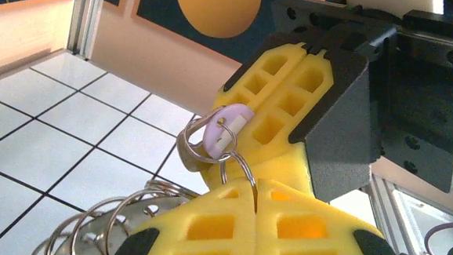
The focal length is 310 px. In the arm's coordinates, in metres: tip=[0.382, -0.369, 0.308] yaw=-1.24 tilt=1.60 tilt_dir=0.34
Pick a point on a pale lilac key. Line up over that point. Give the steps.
Pale lilac key: pixel (222, 125)
Going straight down, the gripper lands: below the image
Error right in the image ≈ -0.014 m
Error up in the image ≈ 0.024 m
Image right, in the arm's axes = (cos(yaw), sin(yaw)) = (cos(-1.24), sin(-1.24)) = (0.325, -0.946)
Image up, in the arm's axes = (-sin(yaw), cos(yaw)) = (0.946, 0.325)
Move = error right · image right + error up · image up = -0.014 · (0.325, -0.946) + 0.024 · (0.946, 0.325) = (0.018, 0.021) m
New position = tip + move = (0.382, -0.369) + (0.018, 0.021) = (0.400, -0.348) m
Distance to move = √(0.018² + 0.021²) = 0.028 m
Lined up before moving (within 0.02 m)? 0.028 ≥ 0.02, so no
